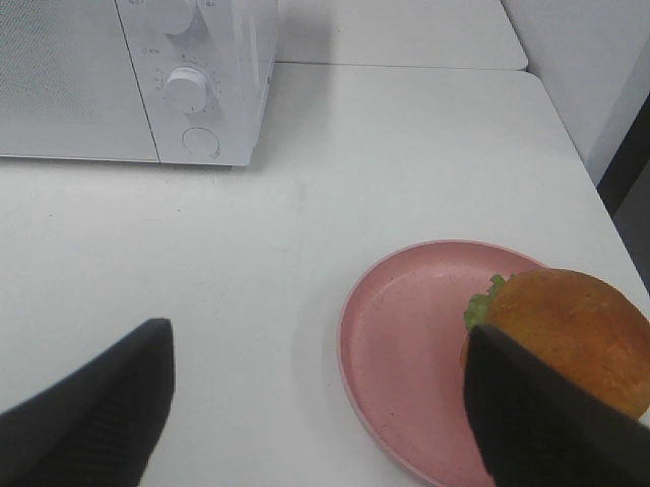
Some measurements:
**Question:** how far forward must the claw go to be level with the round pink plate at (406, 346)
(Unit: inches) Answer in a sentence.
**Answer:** The remaining forward travel before the fingers are even with the round pink plate at (406, 346) is 8.7 in.

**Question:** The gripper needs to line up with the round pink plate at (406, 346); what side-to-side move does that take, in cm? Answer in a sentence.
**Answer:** The horizontal offset in the image from the tool tip to the round pink plate at (406, 346) is 6.5 cm to the right.

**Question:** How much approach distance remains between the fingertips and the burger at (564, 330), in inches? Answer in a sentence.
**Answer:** The burger at (564, 330) lies ahead of the gripper tips, along the gripper axis, by 4.8 in.

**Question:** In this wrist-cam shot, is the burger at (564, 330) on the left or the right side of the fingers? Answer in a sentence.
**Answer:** With respect to the fingers, the burger at (564, 330) is located on the right.

